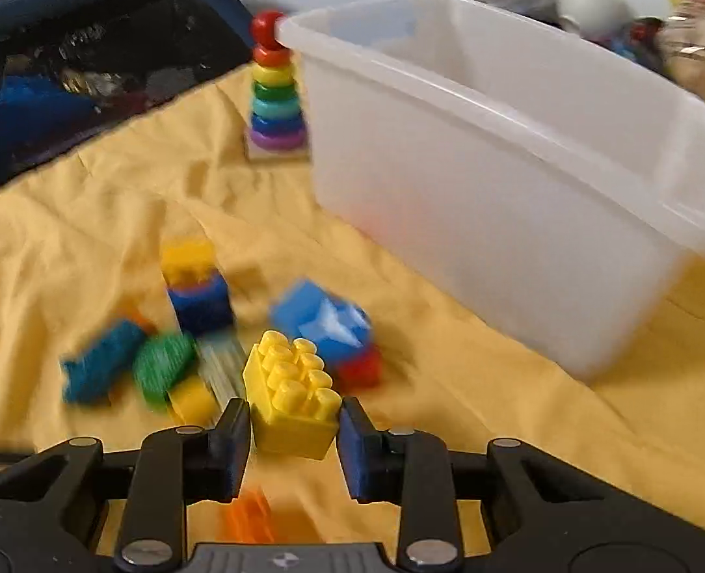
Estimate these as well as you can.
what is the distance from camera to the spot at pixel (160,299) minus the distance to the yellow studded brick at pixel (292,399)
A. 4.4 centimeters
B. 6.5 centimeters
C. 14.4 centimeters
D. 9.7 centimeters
C
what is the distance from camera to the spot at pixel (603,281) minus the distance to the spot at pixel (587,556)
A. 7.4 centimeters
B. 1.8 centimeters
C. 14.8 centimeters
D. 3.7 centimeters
C
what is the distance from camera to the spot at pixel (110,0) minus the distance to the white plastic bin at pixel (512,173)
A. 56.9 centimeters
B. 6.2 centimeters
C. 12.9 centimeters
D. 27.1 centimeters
D
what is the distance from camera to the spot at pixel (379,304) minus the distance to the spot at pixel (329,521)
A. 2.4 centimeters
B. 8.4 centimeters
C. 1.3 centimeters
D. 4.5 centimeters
B
